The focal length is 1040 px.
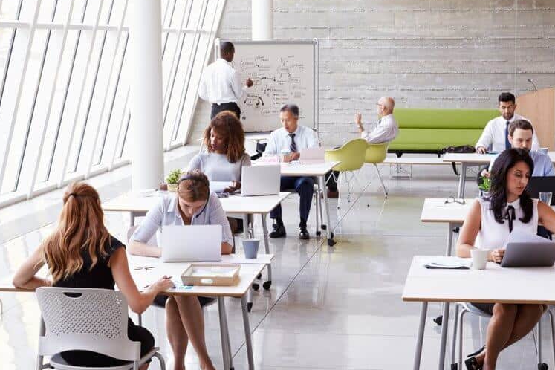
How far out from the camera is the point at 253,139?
14.1m

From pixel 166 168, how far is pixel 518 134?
8.63 metres

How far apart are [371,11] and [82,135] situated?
676cm

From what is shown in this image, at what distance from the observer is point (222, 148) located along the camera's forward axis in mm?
7949

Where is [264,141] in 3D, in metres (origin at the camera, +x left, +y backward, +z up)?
(0.17, -14.27, 0.60)

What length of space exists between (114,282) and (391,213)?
7.07 metres

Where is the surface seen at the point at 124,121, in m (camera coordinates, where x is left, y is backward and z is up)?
(2.30, -15.64, 0.95)

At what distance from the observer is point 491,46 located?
18432 millimetres

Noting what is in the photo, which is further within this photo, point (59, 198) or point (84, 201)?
point (59, 198)

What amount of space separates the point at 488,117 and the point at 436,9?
2.94 meters

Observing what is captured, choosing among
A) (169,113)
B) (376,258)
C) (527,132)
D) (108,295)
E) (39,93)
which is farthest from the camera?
(169,113)

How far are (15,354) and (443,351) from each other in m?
2.59

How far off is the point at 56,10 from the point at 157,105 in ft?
8.26

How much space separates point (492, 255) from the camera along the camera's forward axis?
17.0 feet

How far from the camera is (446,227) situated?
10165 mm

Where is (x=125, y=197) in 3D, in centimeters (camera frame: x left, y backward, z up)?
(112, -770, -9)

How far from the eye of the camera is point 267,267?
28.1 ft

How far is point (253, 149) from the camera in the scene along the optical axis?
51.5 feet

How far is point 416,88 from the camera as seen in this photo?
18.8 metres

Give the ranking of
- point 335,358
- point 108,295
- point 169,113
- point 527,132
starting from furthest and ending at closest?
point 169,113 > point 527,132 > point 335,358 > point 108,295

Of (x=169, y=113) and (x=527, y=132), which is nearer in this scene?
(x=527, y=132)

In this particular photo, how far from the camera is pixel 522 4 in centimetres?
1826

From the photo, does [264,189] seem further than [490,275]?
Yes
